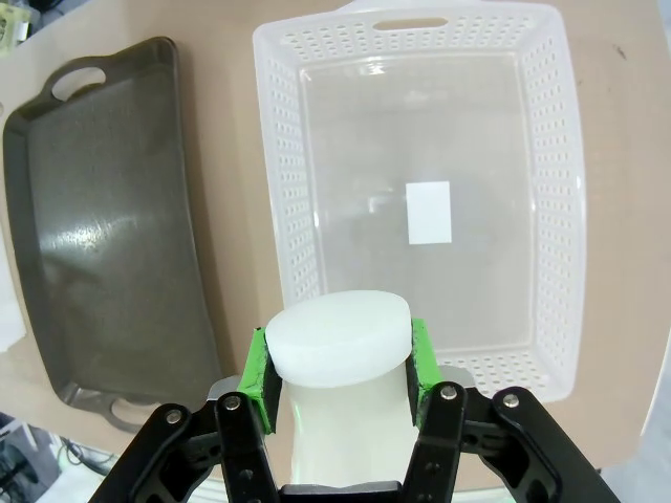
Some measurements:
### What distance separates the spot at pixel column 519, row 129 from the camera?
10.9 inches

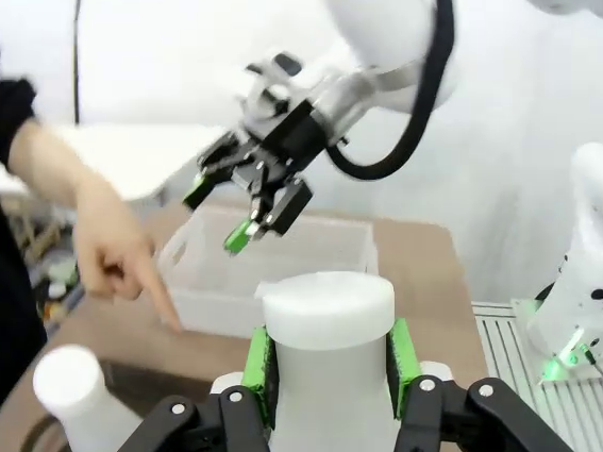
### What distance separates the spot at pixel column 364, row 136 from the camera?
53.0 inches

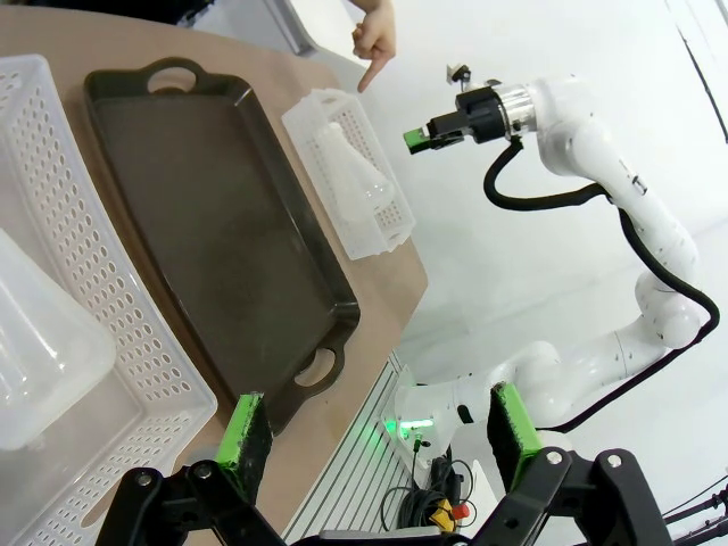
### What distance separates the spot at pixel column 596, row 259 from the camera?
57.6 inches

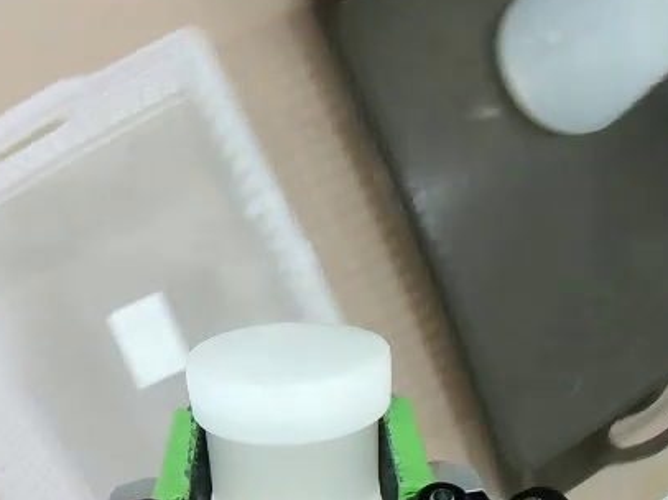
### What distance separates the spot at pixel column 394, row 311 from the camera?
15.1 inches

